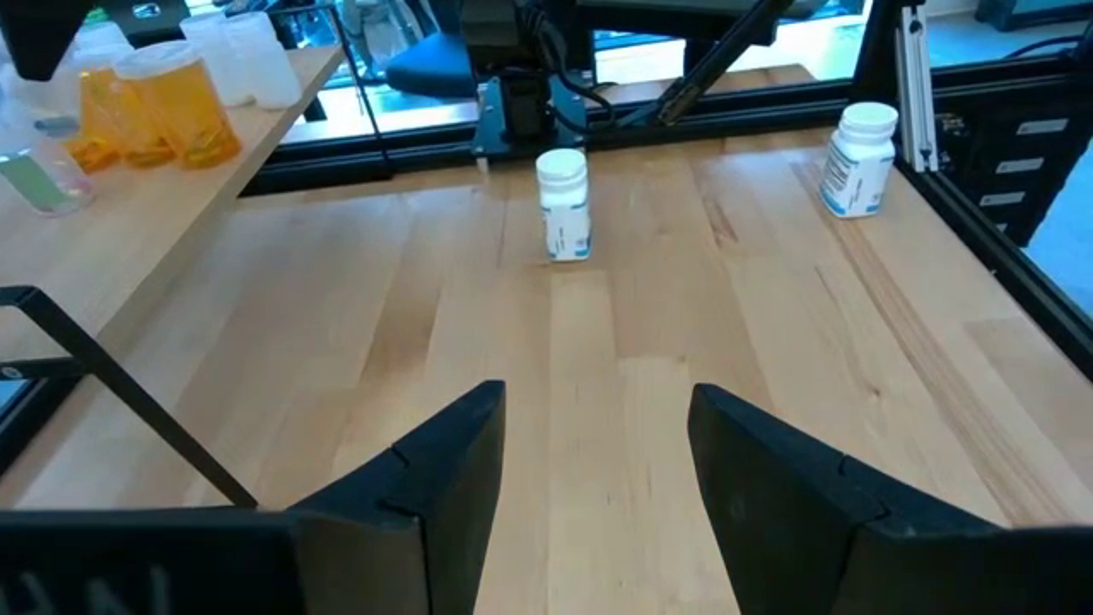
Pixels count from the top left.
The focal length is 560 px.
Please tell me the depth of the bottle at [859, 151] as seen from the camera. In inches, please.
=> From where the picture was taken, the bottle at [859, 151] is about 17.2 in away.
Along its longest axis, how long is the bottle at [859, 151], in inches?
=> Measured end to end, the bottle at [859, 151] is approximately 3.6 in.
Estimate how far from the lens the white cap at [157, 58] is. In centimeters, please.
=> The range from the camera to the white cap at [157, 58] is 32.2 cm.
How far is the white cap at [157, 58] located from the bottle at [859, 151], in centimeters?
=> The bottle at [859, 151] lies at a distance from the white cap at [157, 58] of about 49.1 cm.
